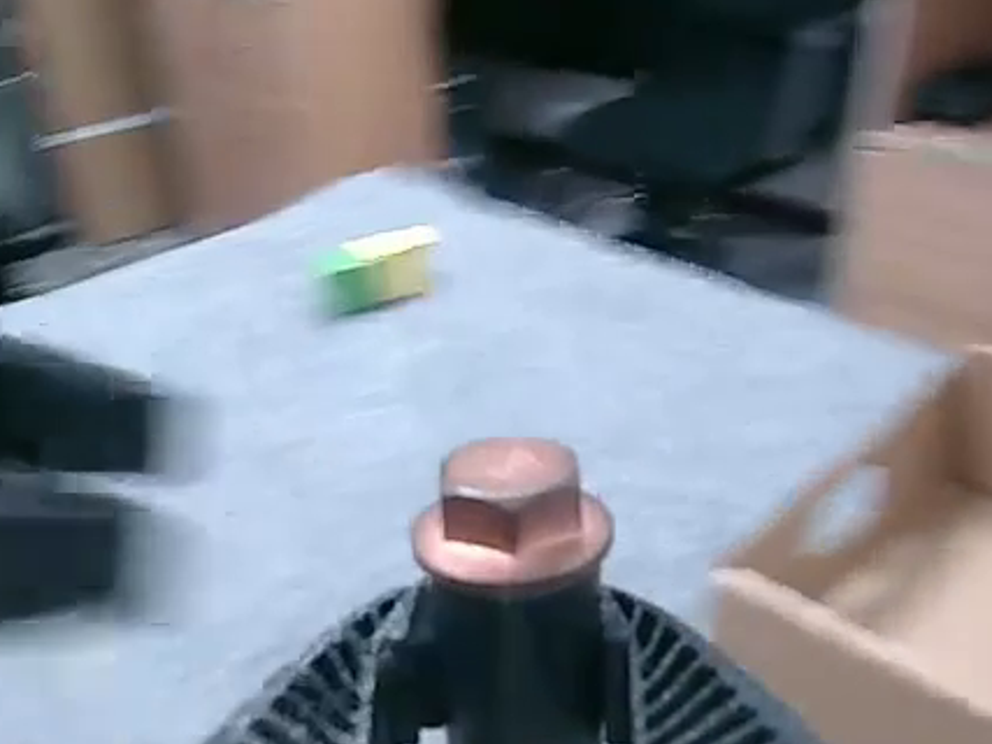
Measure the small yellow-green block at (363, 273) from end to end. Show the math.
Actual size ≈ 6.5 cm
Opposite edges: (325, 283), (429, 257)
Size in pixels = √((429 - 325)² + (283 - 257)²) = 107 px
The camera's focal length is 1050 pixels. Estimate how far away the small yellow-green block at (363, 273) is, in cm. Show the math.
Depth = focal length × actual size / size in pixels = 1050 × 6.5 / 107 = 63.8 cm
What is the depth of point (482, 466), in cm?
11.7
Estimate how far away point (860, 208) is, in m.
1.159
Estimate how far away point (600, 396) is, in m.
0.514
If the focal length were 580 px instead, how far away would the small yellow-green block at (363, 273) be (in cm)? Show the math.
Depth = focal length × actual size / size in pixels = 580 × 6.5 / 107 = 35.2 cm
